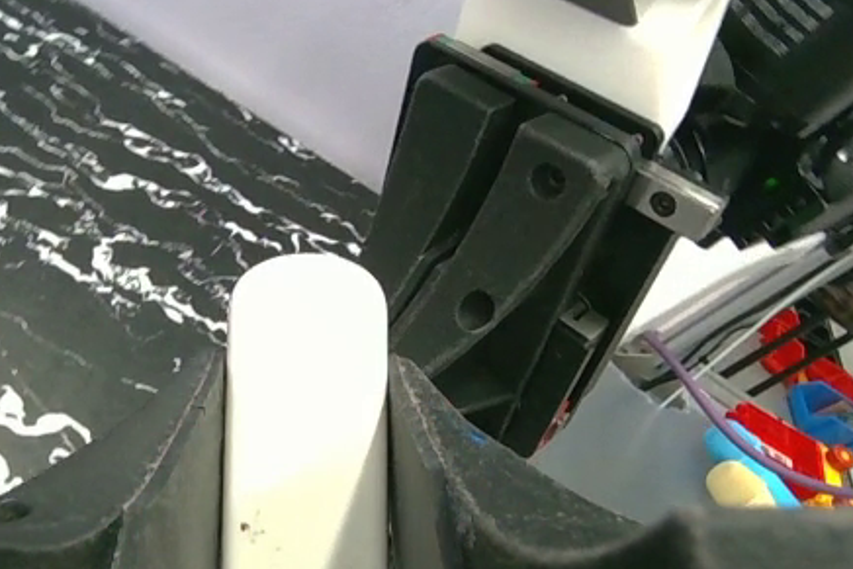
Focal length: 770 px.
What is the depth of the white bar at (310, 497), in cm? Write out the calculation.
True size ≈ 2.6 cm
Edges: (224, 497), (386, 497)
Size in the image = 386 - 224 = 162 px
Distance = focal length · true size / size in the image = 770 · 2.6 / 162 = 12.4 cm
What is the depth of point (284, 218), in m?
0.692
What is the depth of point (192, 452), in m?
0.105
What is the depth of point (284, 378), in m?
0.127
